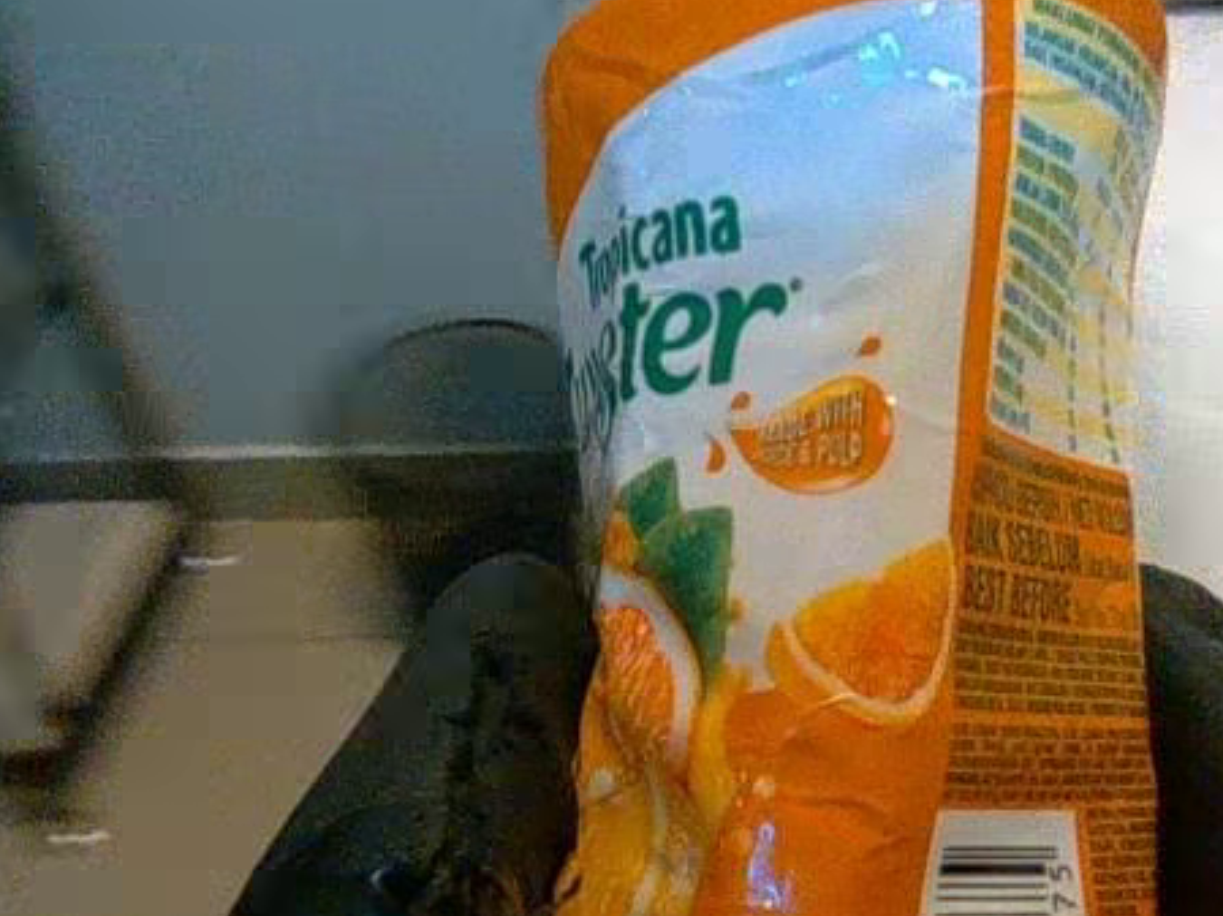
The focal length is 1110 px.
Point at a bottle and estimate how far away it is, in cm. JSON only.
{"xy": [852, 550], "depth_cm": 6.7}
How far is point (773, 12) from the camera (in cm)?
7.2
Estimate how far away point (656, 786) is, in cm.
6.9
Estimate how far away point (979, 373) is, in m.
0.07
